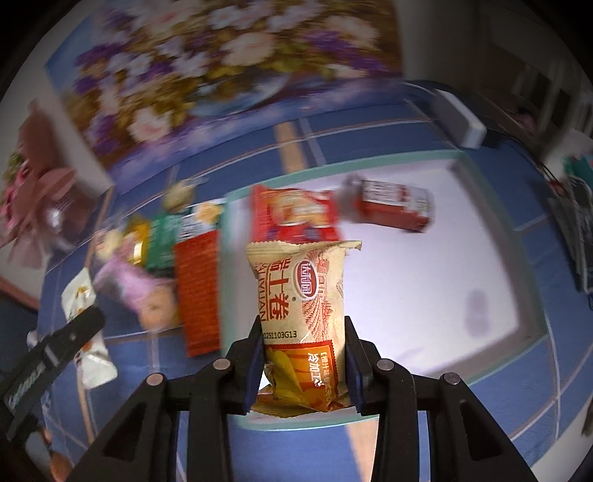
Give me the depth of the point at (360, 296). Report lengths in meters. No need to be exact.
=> 0.19 metres.
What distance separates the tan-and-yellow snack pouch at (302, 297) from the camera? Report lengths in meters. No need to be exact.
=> 0.09 metres.
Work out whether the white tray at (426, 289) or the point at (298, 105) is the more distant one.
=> The point at (298, 105).
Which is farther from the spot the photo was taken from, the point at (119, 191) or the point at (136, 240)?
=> The point at (119, 191).
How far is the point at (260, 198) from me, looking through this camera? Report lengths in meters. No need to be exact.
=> 0.19 metres.
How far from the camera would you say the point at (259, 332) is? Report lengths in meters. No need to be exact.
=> 0.10 metres.
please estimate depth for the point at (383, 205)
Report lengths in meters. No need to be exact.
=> 0.19 metres.
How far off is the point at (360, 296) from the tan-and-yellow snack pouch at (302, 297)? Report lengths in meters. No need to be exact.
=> 0.11 metres.
